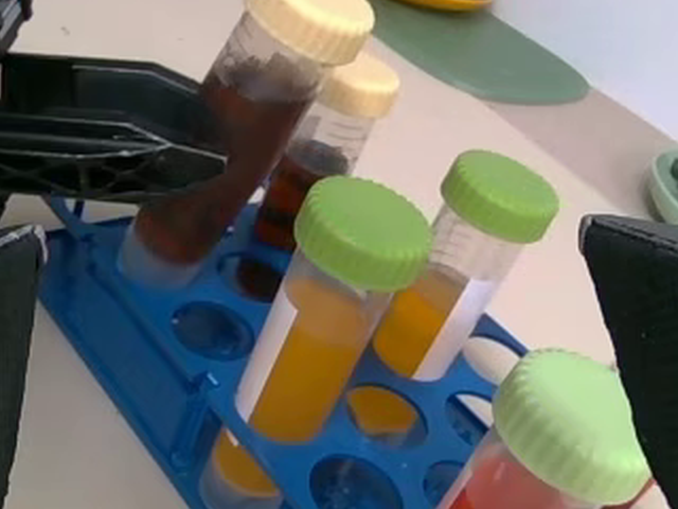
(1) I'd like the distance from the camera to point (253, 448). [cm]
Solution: About 23.5 cm.
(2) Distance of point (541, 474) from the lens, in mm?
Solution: About 180 mm.
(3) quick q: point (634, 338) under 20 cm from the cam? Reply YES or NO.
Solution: YES.
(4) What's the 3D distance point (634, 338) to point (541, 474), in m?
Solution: About 0.090 m.
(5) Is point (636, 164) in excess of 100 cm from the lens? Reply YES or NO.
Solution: NO.
